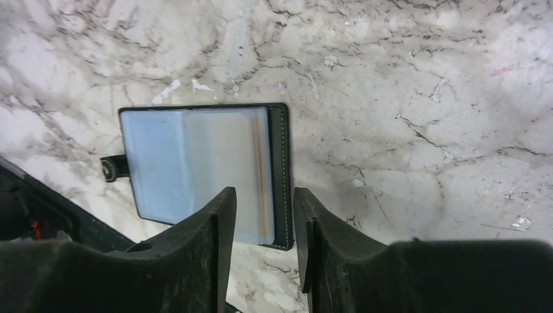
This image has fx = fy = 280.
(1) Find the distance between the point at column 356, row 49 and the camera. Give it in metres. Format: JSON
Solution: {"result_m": 0.155}
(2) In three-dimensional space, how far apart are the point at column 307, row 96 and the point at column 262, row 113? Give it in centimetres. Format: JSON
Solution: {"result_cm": 3.0}
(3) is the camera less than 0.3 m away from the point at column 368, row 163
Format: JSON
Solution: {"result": true}
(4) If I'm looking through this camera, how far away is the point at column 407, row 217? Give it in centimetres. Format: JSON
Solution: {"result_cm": 16.5}
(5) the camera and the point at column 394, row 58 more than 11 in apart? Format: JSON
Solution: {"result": false}
